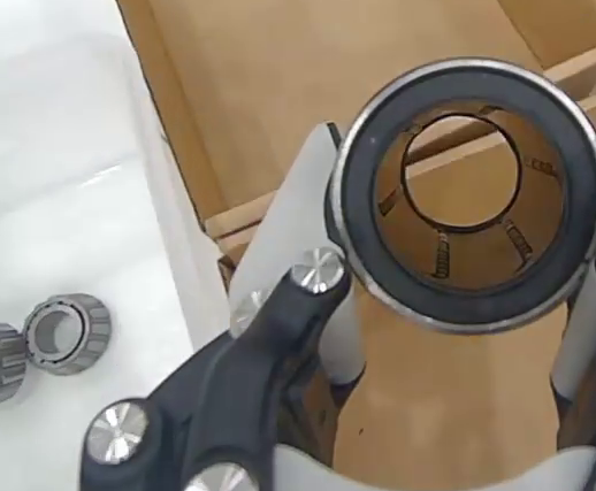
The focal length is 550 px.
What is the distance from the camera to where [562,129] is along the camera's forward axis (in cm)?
8.9

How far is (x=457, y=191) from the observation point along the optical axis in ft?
0.792

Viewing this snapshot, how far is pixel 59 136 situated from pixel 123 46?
11.3 cm

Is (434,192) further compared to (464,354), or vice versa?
(464,354)

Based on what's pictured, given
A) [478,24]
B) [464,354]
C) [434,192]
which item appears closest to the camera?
[434,192]

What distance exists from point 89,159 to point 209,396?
28.3cm

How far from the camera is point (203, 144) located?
32.3 centimetres

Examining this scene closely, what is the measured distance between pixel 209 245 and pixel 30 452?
0.485ft

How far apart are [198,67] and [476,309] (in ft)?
0.911

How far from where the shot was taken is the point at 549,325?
266 millimetres

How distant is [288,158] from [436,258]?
0.697ft

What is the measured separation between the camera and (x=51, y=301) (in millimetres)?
308

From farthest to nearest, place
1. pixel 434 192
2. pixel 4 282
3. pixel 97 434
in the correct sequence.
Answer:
pixel 4 282, pixel 434 192, pixel 97 434

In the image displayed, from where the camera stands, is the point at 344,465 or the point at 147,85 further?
the point at 344,465

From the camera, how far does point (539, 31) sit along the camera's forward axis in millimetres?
277

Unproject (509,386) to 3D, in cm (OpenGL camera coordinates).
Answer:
(9.9, -7.0, -26.5)

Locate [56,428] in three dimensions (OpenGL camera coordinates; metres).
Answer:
(-0.109, -0.083, -0.312)

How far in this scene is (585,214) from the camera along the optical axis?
0.296 ft

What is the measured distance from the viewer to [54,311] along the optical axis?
12.14 inches

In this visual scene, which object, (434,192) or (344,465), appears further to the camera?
(344,465)

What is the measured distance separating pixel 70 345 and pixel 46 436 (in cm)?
4.5

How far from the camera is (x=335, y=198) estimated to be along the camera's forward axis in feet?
0.335

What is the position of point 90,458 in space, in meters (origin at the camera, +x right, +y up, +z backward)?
(-0.026, -0.026, -0.084)
